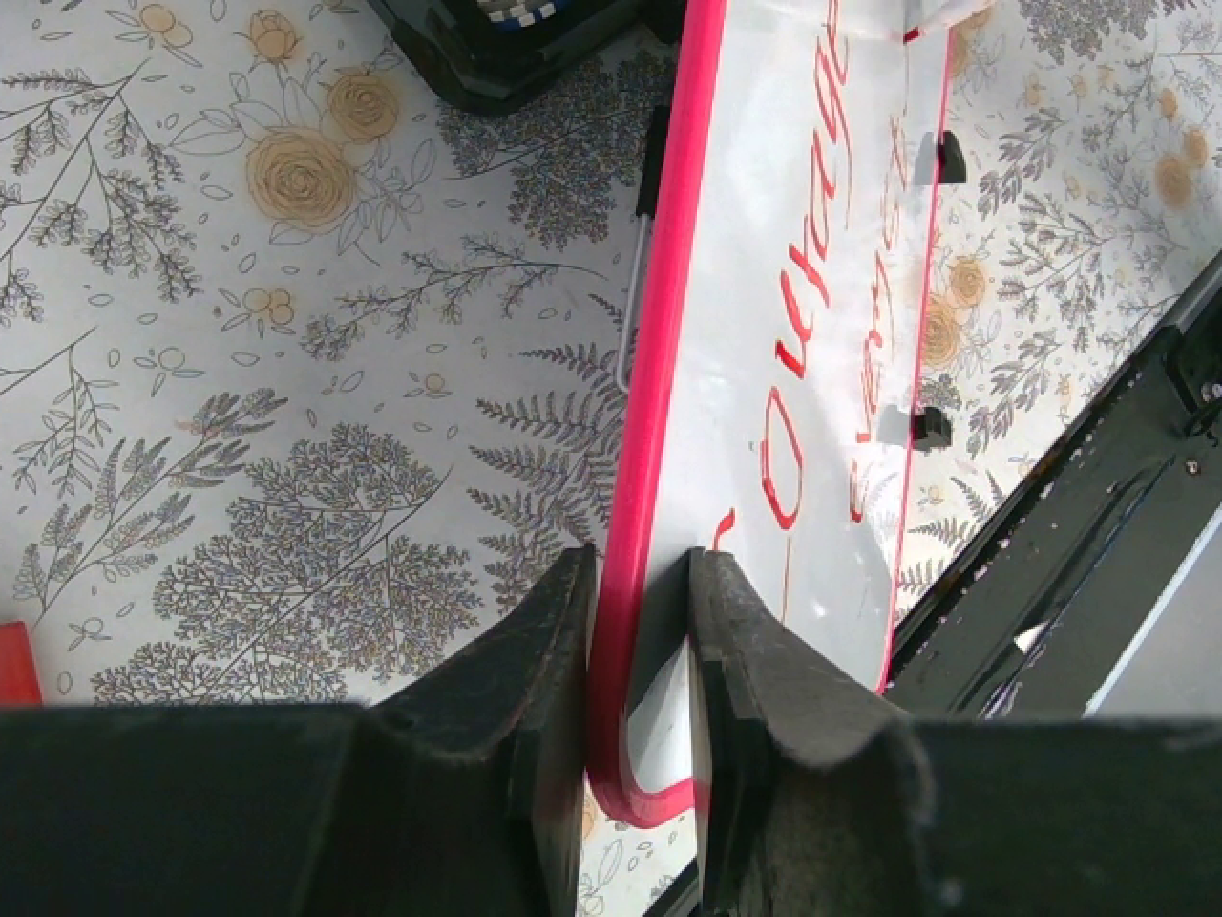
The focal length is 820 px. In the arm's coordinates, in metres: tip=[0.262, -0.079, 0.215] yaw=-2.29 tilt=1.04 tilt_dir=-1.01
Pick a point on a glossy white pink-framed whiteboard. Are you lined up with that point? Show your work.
Glossy white pink-framed whiteboard: at (774, 383)
Spot straight below the gripper: (650, 570)
Offset right in the picture ≈ 0.037 m
Offset up in the picture ≈ 0.040 m
Picture right, in the arm's axes = (cos(yaw), sin(yaw)) = (cos(-2.29), sin(-2.29)) = (-0.659, -0.752)
Picture up, in the arm's axes = (-sin(yaw), cos(yaw)) = (0.752, -0.659)
Move = offset right × picture right + offset up × picture up = 0.037 × (-0.659, -0.752) + 0.040 × (0.752, -0.659) = (0.006, -0.054) m
New position = tip + move = (0.262, -0.079) + (0.006, -0.054) = (0.268, -0.133) m
Length of the move = √(0.006² + (-0.054)²) = 0.054 m
Lined up (within 0.02 m)? 0.054 ≥ 0.02, so no
